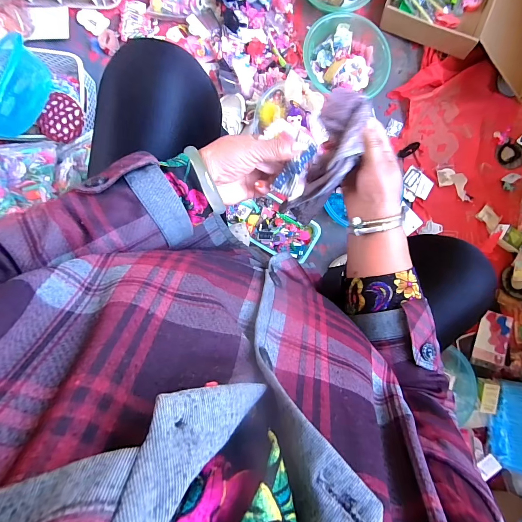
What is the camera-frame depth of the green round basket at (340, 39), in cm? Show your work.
Edges: (302, 55), (391, 55)
True size across the line of sight ≈ 24.5 cm
Apparent size = 391 − 302 = 89 px
Focal length ≈ 290 px
Distance from the camera = focal length × true size / apparent size = 290 × 24.5 / 89 = 79.8 cm
